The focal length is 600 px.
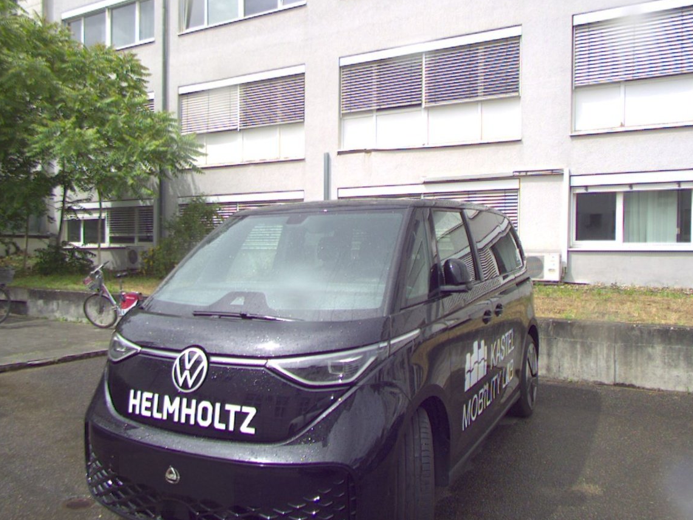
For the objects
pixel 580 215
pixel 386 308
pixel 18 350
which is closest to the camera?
pixel 386 308

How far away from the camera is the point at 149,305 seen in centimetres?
361

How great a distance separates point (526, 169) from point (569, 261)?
1.99 meters

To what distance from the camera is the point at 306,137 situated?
15.1 meters

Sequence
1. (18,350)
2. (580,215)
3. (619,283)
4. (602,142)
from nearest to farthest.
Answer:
1. (18,350)
2. (619,283)
3. (602,142)
4. (580,215)

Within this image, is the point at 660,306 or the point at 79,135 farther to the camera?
the point at 79,135

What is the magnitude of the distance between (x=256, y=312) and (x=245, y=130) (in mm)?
13708

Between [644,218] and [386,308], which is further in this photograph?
[644,218]

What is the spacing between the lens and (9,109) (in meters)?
12.7

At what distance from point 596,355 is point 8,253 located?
17.4 metres

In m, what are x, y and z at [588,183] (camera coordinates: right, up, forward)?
(4.73, 1.46, 12.32)

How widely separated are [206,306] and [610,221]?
1070cm

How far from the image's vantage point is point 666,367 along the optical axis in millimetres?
6761

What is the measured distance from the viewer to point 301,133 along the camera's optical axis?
50.4 feet

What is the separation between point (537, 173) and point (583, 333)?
617cm

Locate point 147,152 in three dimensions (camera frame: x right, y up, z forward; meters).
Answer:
(-4.72, 2.45, 13.96)

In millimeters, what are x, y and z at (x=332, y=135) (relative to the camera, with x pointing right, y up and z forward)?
(-378, 2932, 14742)

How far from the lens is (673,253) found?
11611mm

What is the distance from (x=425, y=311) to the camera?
126 inches

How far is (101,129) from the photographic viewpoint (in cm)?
1296

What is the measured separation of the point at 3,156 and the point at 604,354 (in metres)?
12.6

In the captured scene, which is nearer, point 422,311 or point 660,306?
point 422,311

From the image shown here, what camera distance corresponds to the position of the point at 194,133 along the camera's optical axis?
13775 mm
